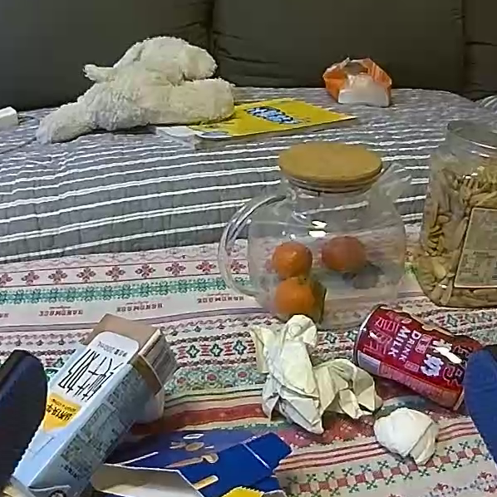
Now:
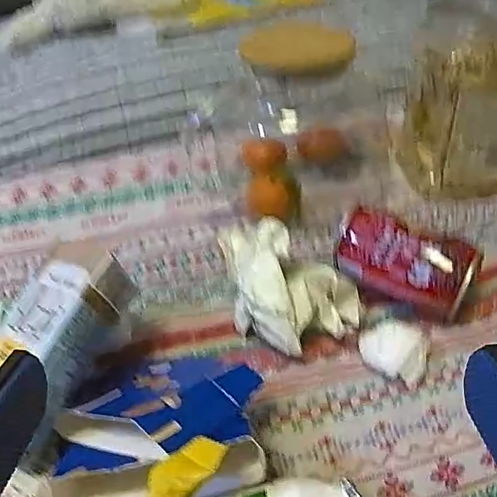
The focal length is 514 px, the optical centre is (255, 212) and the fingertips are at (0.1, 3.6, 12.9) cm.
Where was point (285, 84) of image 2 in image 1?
[314, 194]
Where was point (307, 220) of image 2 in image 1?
[328, 323]
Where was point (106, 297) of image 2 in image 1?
[152, 366]
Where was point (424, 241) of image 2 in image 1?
[436, 338]
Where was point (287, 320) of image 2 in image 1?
[311, 400]
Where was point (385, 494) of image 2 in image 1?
out of view
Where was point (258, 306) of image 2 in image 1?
[286, 387]
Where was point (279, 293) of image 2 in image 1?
[306, 377]
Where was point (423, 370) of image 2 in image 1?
[431, 452]
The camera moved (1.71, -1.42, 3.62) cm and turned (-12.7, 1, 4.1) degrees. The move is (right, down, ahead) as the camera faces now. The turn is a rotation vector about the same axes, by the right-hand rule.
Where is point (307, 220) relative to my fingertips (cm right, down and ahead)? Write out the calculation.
Match in image 1: (328, 323)
Lens distortion: too large to triangulate
Depth: about 37.8 cm
Right of the camera = (x - centre x) * depth / focal length = (307 - 255) * 37.8 / 514 = 3.8 cm
Down from the camera = (y - centre y) * depth / focal length = (220 - 212) * 37.8 / 514 = 0.6 cm
Offset = (right, down, depth) - fingertips = (3.8, 0.6, 37.8) - (0.1, 3.6, 12.9) = (3.7, -3.0, 24.9) cm
Between the fingers? no
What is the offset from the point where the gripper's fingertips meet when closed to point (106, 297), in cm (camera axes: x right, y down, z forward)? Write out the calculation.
Match in image 1: (152, 366)
Lens distortion: small
Without the rotation = (152, 366) rotated by (12.7, -1, -4.1) degrees = (154, 255)
Shift in x = 154 - 106 = 48 px
Pixels from centre = 154 - 255 = -101 px
Depth = (focal length * move right - pixels from centre * move ahead) / shift = (514 * 1.71 - (-101) * 3.62) / 48 = (878.94 - (-365.62)) / 48 = 1244.56 / 48 = 25.9 cm
Right of the camera: about -7.8 cm
Down from the camera: about 4.4 cm
Offset = (right, down, depth) - fingertips = (-7.8, 4.4, 25.9) - (0.1, 3.6, 12.9) = (-7.9, 0.8, 13.0) cm
Between the fingers? no
